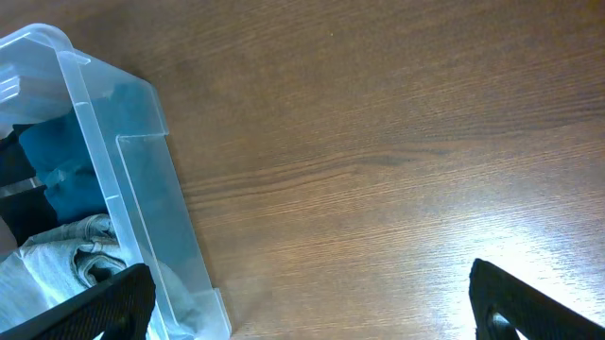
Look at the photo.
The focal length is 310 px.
How far to go forward till I'm level with the container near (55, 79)? I need it in mm. No need to be exact. Return JSON. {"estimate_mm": 249}
how far left-right is the container relative to the hand
I need it in mm. No need to be exact. Return JSON. Count right as positive. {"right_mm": -253}
In the wrist-mounted camera's picture, how far above or below the tool's aim does the container appear? I need it in mm. No need to be exact. Return JSON. Use signs: + is down. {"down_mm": -25}
